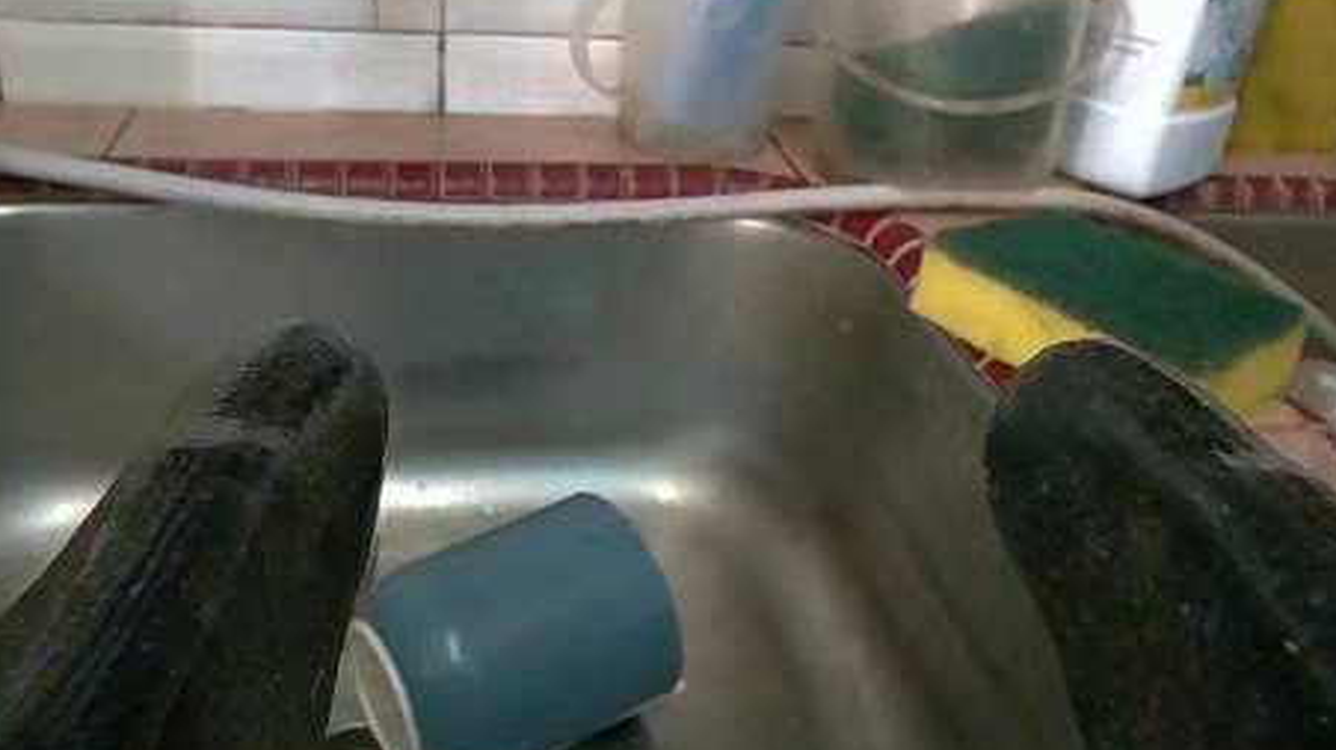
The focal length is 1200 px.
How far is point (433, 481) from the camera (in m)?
0.51
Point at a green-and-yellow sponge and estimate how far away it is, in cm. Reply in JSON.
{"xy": [1023, 286], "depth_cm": 35.9}
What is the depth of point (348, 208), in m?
0.44
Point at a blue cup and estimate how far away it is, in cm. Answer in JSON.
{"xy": [522, 638], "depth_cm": 38.0}
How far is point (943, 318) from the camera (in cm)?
38.0
